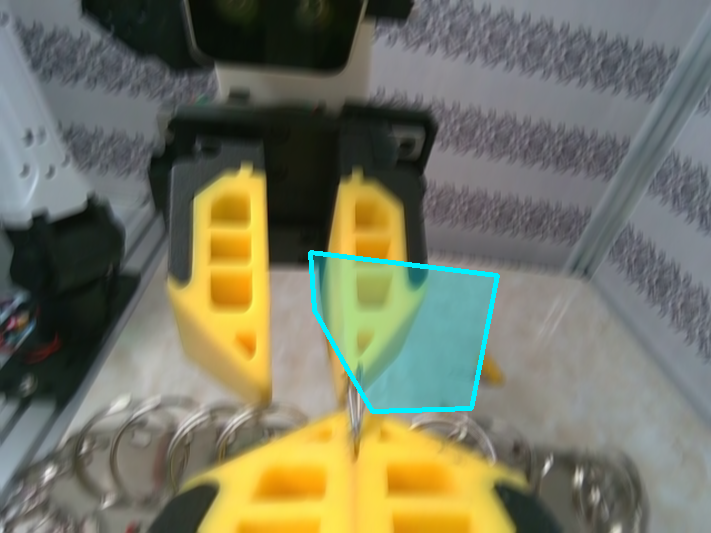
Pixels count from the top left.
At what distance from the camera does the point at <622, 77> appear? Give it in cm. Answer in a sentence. The range from the camera to the point at <622, 77> is 65.8 centimetres.
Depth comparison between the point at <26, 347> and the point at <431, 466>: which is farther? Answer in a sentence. Of the point at <26, 347> and the point at <431, 466>, the one sitting further away is the point at <26, 347>.
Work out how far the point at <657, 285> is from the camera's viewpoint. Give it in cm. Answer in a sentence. The point at <657, 285> is at a depth of 68.2 centimetres.
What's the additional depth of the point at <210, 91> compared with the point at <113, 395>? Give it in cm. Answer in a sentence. The range offset of the point at <210, 91> beyond the point at <113, 395> is 22.3 centimetres.
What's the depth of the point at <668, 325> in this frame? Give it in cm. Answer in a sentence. The range from the camera to the point at <668, 325> is 65.2 centimetres.
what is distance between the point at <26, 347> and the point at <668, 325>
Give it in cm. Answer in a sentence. The vector from the point at <26, 347> to the point at <668, 325> has a length of 83.0 centimetres.
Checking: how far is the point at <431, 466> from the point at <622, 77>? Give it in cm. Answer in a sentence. In the real scene, the point at <431, 466> and the point at <622, 77> are separated by 78.0 centimetres, point to point.
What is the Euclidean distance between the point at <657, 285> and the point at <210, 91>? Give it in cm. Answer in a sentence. The estimated distance from the point at <210, 91> to the point at <657, 285> is 74.8 centimetres.
